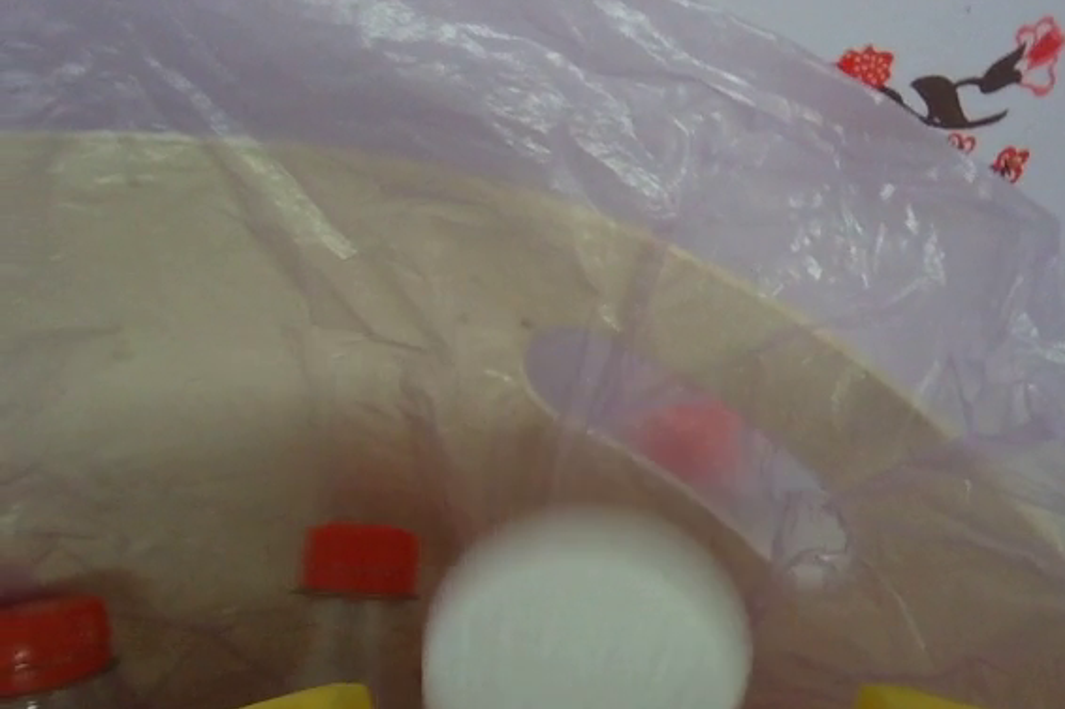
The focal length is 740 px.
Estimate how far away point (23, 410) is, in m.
0.162
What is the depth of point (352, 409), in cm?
20.1
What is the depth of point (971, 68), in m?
0.268
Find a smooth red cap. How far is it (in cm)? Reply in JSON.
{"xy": [57, 638], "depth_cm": 18.3}
